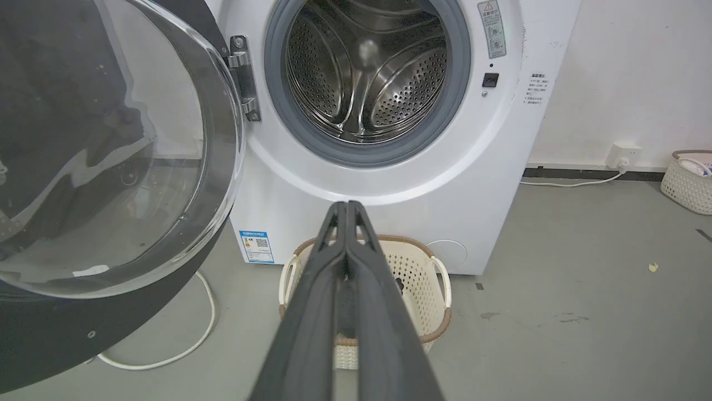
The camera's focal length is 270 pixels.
Seen from the camera, pixel [290, 39] lies at a depth of 47.0 centimeters.
The distance from the camera to pixel [555, 346] is 55.2 centimeters.
The range from the camera to pixel [499, 177] is 51.3 centimeters.
Measured from the camera, pixel [651, 58] is 83.0 centimeters away.
The distance separating pixel [631, 241] and pixel [483, 17] is roughly 87.2 centimeters.
The direct distance between pixel [499, 177] and pixel [290, 39] works out to 45.7 centimeters.
The distance from the camera to pixel [483, 17] is 39.1 centimeters.
